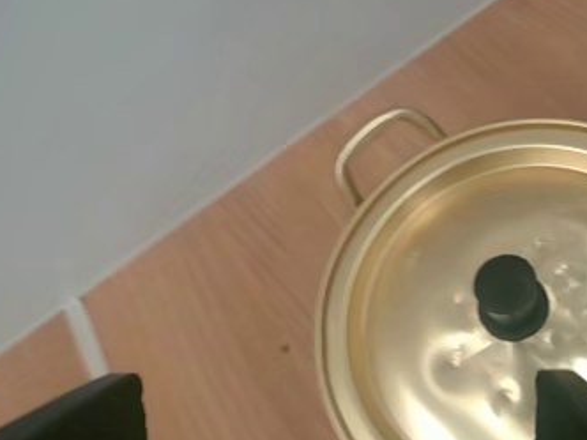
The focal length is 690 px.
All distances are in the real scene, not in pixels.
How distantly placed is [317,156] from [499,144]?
0.158 m

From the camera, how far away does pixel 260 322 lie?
395 millimetres

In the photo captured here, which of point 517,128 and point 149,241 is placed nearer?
point 517,128

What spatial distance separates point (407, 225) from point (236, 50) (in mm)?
144

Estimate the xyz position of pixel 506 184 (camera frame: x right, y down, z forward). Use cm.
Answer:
(9.2, -1.5, 28.8)

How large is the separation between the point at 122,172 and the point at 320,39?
0.438 ft

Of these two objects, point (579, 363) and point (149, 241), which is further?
point (149, 241)

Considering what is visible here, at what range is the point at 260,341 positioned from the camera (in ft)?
1.280

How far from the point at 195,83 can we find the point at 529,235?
200mm

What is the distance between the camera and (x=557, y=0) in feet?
1.324

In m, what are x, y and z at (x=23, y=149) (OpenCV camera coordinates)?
(-0.131, -0.035, 0.367)

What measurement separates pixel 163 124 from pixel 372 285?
0.163 meters

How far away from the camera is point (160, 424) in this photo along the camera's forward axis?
39.5 cm

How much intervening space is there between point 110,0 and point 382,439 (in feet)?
0.742

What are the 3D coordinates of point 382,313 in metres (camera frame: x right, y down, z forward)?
(0.037, 0.039, 0.286)

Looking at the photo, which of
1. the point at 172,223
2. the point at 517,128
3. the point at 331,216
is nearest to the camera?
the point at 517,128

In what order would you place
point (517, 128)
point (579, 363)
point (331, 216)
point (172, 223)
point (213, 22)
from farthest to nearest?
point (172, 223) > point (331, 216) > point (213, 22) > point (517, 128) > point (579, 363)

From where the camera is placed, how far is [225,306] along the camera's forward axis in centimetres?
41.1

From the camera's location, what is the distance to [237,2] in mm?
355

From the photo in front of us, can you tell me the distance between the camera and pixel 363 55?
416mm

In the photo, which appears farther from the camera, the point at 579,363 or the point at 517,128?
the point at 517,128

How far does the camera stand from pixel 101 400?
107mm

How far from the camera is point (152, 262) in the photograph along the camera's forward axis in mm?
449
